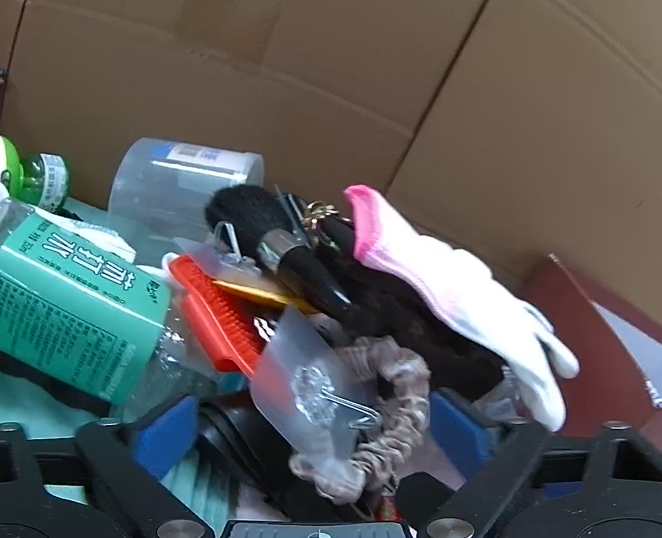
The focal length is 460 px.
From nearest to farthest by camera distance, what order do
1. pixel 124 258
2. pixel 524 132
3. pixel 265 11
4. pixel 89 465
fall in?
1. pixel 89 465
2. pixel 124 258
3. pixel 265 11
4. pixel 524 132

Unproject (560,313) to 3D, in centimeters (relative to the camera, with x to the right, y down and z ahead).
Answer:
(17.6, 3.3, 32.0)

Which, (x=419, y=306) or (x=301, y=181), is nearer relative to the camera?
(x=419, y=306)

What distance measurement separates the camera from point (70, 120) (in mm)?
316

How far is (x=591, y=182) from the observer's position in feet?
1.122

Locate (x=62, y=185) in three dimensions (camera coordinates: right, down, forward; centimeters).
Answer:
(-19.6, -6.3, 29.2)

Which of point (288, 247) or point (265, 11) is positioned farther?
point (265, 11)

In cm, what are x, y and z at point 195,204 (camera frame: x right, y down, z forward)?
(-7.7, -3.7, 25.5)

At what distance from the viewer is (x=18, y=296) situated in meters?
0.150

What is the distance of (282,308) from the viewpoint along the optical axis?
212 mm

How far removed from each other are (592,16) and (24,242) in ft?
1.320

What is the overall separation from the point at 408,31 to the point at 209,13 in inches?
5.65

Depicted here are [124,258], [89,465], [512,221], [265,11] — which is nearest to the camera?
[89,465]

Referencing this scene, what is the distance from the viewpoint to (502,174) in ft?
1.128

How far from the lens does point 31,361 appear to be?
0.164 meters

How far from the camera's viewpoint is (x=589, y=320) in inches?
11.29

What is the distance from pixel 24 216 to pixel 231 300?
0.340 feet

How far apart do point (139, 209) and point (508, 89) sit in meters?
0.275

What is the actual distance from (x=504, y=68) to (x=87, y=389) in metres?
0.339

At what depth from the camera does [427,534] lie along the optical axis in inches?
2.33

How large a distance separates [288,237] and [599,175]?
0.282 meters

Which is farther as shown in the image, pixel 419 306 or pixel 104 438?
pixel 419 306

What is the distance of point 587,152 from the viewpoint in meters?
0.331
